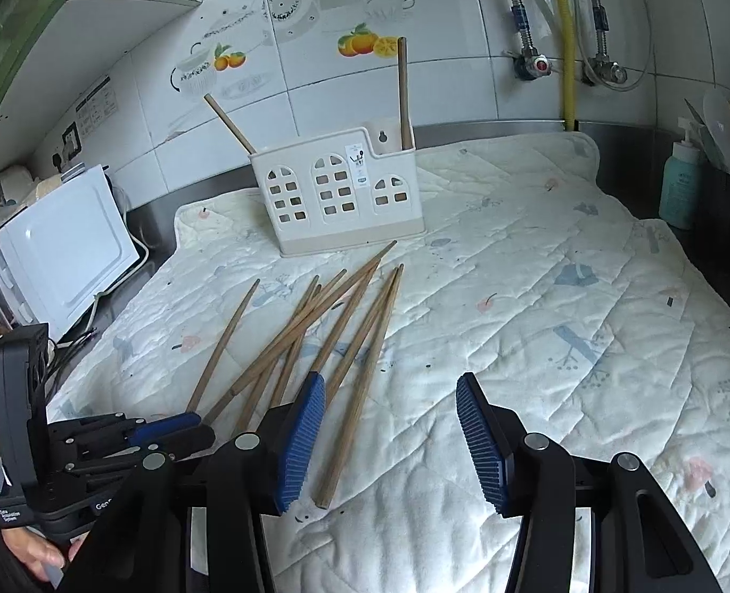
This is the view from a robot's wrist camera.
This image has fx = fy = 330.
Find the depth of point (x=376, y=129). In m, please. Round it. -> Point (x=376, y=129) sits about 0.37 meters away.
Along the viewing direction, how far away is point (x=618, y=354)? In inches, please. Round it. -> It's about 7 inches away.
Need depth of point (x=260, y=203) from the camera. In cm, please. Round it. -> Close to 55 centimeters.
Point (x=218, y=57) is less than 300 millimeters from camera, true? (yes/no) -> no
